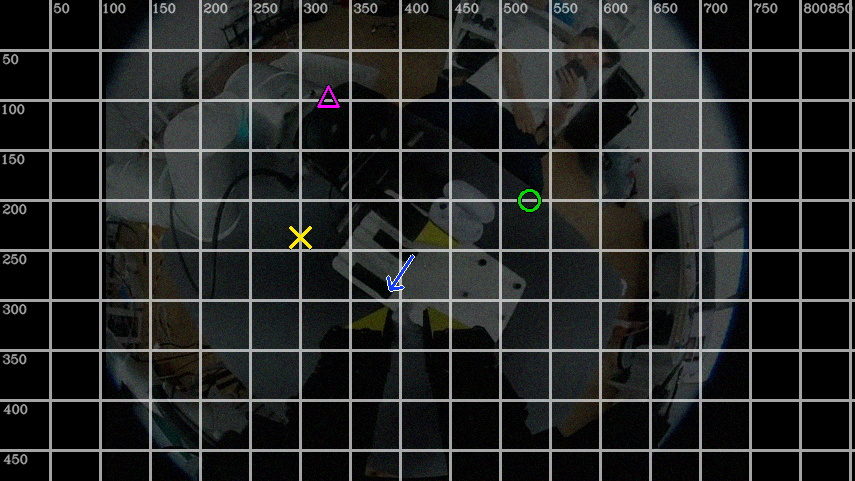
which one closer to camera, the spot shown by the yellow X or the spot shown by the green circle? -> The spot shown by the yellow X
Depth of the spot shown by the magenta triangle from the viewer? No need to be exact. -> 0.12 m
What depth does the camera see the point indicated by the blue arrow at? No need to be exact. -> 0.29 m
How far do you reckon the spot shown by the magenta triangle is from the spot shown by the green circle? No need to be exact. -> 0.41 m
